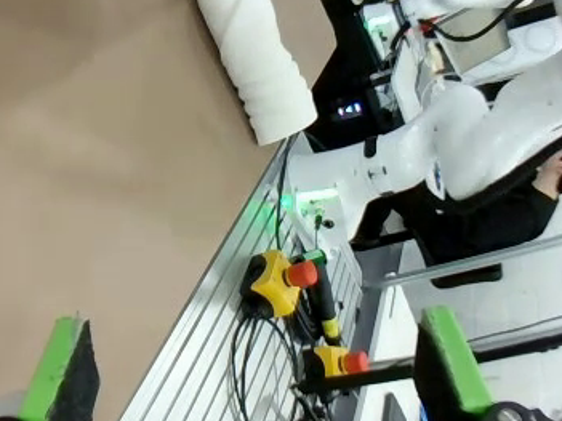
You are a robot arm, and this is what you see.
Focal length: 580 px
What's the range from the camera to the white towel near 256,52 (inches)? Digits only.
25.4

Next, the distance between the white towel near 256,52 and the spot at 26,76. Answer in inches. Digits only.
12.2

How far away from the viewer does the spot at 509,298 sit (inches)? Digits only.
129.6

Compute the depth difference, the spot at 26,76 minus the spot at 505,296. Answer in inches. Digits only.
-115.3

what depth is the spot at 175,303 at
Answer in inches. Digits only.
19.6

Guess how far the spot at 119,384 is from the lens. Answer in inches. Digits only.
16.2

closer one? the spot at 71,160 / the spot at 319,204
spot at 71,160

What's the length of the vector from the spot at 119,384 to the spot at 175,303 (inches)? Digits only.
4.1

